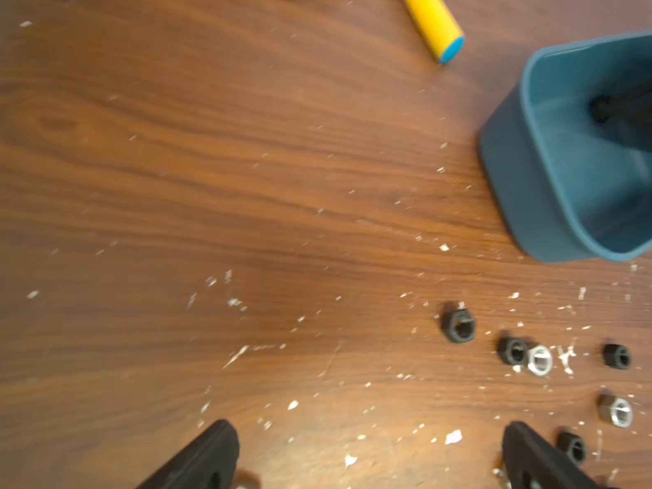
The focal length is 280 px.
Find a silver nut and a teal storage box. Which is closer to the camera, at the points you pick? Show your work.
Silver nut: at (614, 406), depth ≈ 25.3 cm
Teal storage box: at (592, 198), depth ≈ 30.2 cm
Comparison: 25.3 < 30.2
Closer to the camera: silver nut
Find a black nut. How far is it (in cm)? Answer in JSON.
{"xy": [457, 320], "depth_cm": 22.8}
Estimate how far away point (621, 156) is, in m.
0.327
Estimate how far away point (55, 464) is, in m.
0.147
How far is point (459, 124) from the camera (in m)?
0.264
